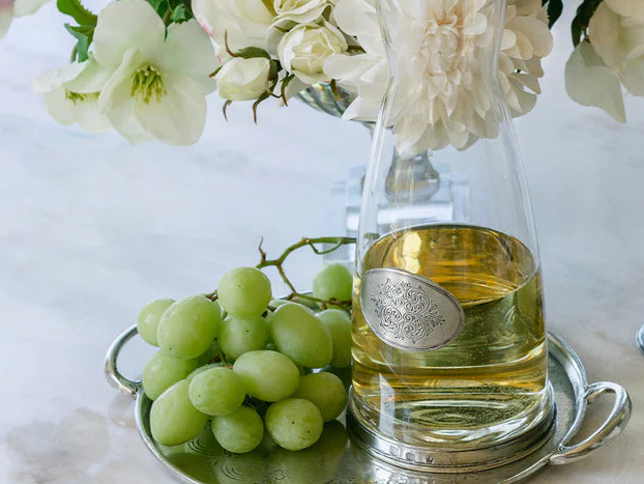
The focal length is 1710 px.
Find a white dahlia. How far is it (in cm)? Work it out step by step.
Pixel: (443, 49)
Opposite edges: (325, 61), (551, 40)
Span in pixels = √((551 − 325)² + (61 − 40)²) = 227 px
Real span ≈ 11.2 cm
Depth = focal length × real span / span in pixels = 1710 × 11.2 / 227 = 84.4 cm
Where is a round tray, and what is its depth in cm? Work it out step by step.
Pixel: (366, 476)
Opposite edges: (171, 472), (626, 422)
Span in pixels = √((626 − 171)² + (472 − 422)²) = 458 px
Real span ≈ 23.5 cm
Depth = focal length × real span / span in pixels = 1710 × 23.5 / 458 = 87.7 cm
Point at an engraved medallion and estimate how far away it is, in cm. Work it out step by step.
Pixel: (409, 310)
Opposite edges: (361, 287), (459, 333)
Span in pixels = √((459 − 361)² + (333 − 287)²) = 108 px
Real span ≈ 5.4 cm
Depth = focal length × real span / span in pixels = 1710 × 5.4 / 108 = 85.5 cm
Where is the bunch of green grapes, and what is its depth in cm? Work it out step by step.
Pixel: (247, 362)
Opposite edges: (144, 387), (349, 339)
Span in pixels = √((349 − 144)² + (387 − 339)²) = 211 px
Real span ≈ 11.2 cm
Depth = focal length × real span / span in pixels = 1710 × 11.2 / 211 = 90.8 cm
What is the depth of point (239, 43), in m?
0.918
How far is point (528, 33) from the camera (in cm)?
86.9
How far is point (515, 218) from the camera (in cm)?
86.8
